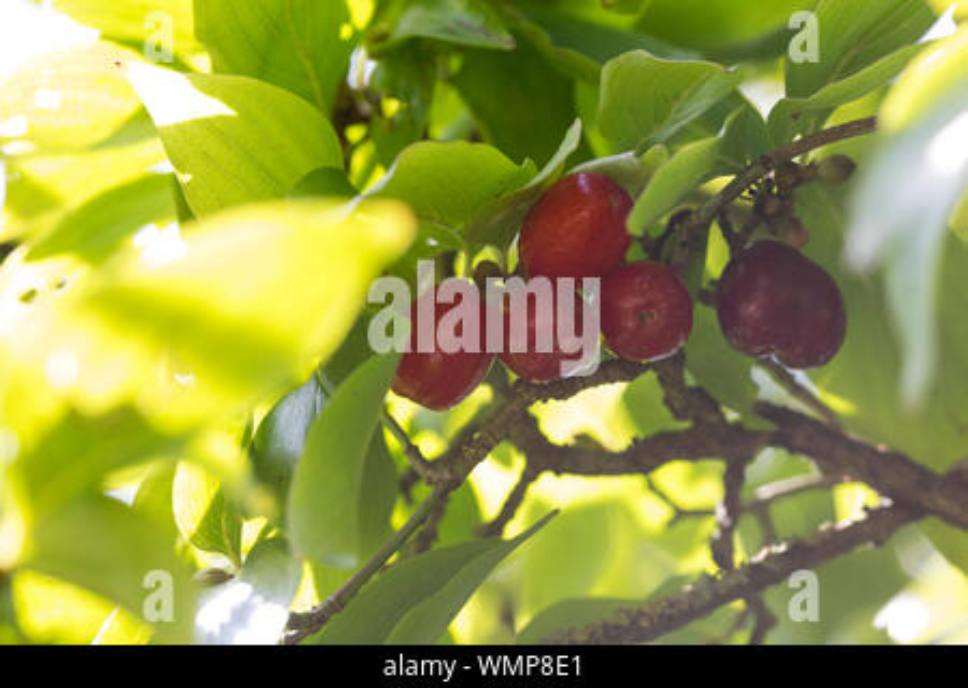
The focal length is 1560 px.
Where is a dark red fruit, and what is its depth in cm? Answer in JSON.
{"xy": [781, 306], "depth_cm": 19.0}
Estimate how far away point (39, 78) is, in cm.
21.4
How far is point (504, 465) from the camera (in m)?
0.267
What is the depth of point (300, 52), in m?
0.207
